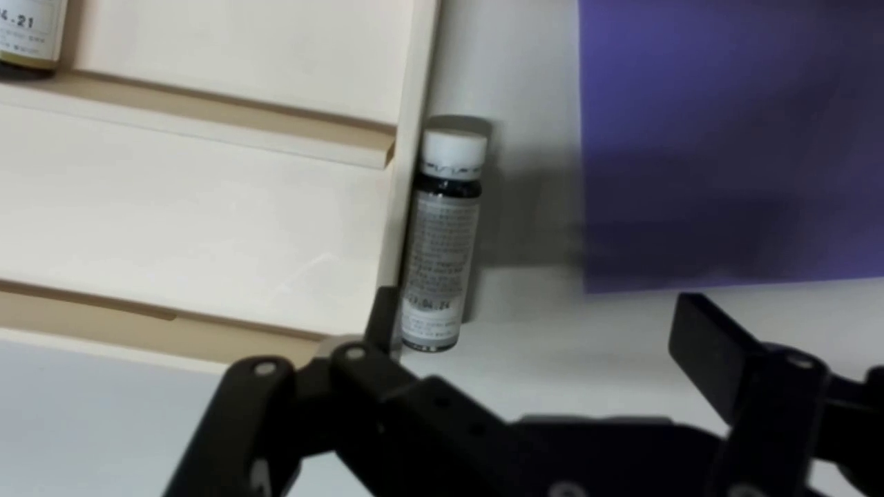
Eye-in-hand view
Question: Of the two objects the white cap at <456, 147> and the small white bottle at <443, 223>, which is shorter lengthwise in real life? Return JSON.
Answer: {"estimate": "white cap"}

Question: As the frame is displayed, does the white cap at <456, 147> sit down or up from the small white bottle at <443, 223>? Return JSON.
Answer: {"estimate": "up"}

